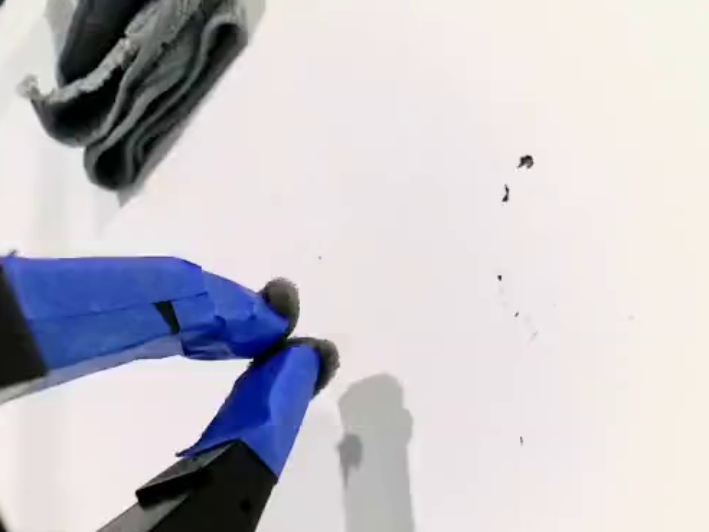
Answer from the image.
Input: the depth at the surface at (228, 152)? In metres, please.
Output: 0.239m.
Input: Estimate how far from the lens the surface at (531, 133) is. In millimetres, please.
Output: 150mm.
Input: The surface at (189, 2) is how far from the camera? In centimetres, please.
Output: 26.6cm.
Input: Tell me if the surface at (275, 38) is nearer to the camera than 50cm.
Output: Yep.
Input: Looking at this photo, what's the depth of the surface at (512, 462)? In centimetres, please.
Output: 12.5cm.
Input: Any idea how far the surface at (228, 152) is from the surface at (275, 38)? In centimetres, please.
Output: 4.6cm.
